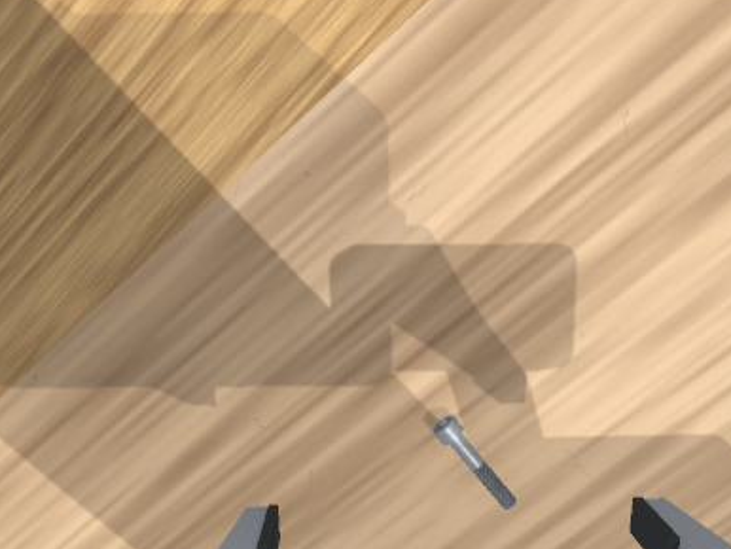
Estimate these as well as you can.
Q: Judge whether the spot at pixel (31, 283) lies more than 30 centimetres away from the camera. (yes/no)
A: No
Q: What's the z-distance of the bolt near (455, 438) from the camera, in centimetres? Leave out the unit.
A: 13.6
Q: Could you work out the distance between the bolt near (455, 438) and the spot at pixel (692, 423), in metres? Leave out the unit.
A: 0.058
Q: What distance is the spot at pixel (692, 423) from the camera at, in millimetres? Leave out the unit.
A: 142
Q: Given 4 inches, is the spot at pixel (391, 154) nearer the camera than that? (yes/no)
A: No
